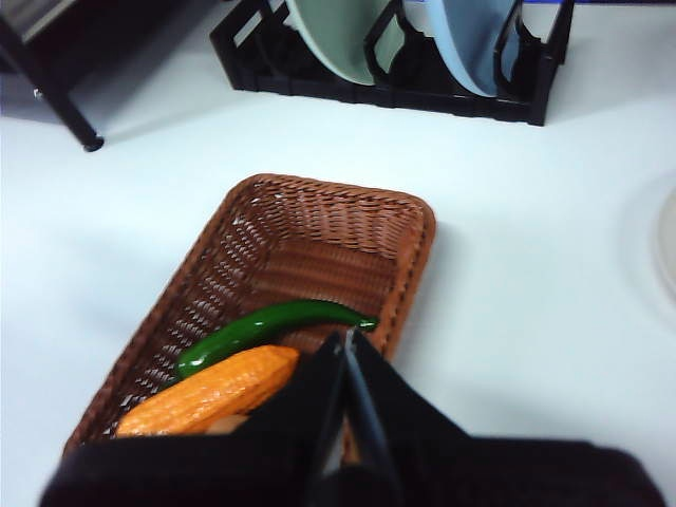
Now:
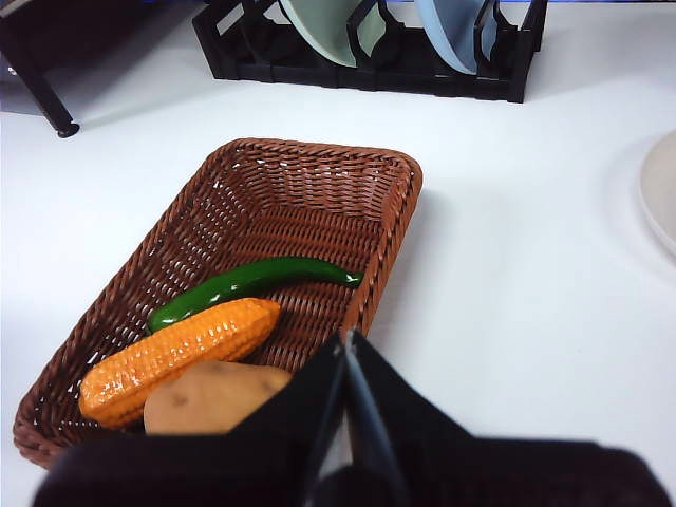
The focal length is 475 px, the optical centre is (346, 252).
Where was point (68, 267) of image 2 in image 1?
[99, 294]
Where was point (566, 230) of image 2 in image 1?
[580, 273]
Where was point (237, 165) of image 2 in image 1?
[255, 200]
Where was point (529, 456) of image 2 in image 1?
on the gripper
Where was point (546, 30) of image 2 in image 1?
[571, 39]
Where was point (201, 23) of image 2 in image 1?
[217, 37]
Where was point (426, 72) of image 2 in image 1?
[444, 91]
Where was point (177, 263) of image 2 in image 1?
[201, 303]
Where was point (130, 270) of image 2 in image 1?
[157, 314]
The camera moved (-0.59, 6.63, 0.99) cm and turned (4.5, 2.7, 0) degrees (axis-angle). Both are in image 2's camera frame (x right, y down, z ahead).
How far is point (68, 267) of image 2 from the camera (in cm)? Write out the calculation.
In image 1: (99, 294)
Lens distortion: small
Corrected for the turn = (99, 294) rotated by (-4.5, -2.7, 0) degrees = (67, 334)
Shift in y = 334 - 267 = 67 px
Pixels from centre = 334 - 252 = 82 px
Depth = (focal length · move down - pixels from centre · move ahead) / shift = (475 · 6.63 - 82 · 0.99) / 67 = (3149.25 - 81.18) / 67 = 3068.07 / 67 = 45.8 cm
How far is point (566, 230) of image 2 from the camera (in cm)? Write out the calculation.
In image 1: (580, 273)
Lens distortion: small
Corrected for the turn = (580, 273) rotated by (-4.5, -2.7, 0) degrees = (554, 310)
Shift in y = 310 - 230 = 80 px
Pixels from centre = 310 - 252 = 58 px
Depth = (focal length · move down - pixels from centre · move ahead) / shift = (475 · 6.63 - 58 · 0.99) / 80 = (3149.25 - 57.42) / 80 = 3091.83 / 80 = 38.6 cm
